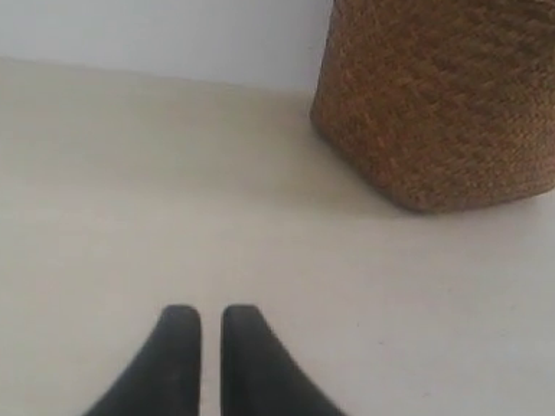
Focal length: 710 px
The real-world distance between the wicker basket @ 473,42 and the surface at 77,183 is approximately 279 mm.
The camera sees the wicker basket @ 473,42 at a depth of 469 mm.
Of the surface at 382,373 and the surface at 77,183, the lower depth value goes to the surface at 382,373.
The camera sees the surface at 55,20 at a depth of 609 mm.
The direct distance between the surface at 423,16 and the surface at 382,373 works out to 233 mm.
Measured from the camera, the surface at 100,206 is 466 mm away.
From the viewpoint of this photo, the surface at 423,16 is 474 mm away.
